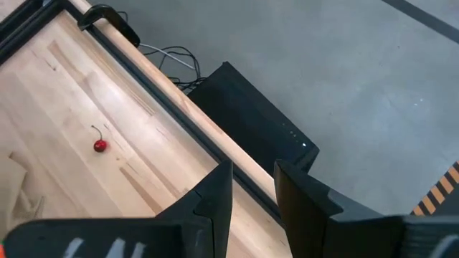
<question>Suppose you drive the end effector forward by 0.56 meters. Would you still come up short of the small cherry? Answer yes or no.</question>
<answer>no</answer>
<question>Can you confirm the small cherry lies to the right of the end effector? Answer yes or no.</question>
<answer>no</answer>
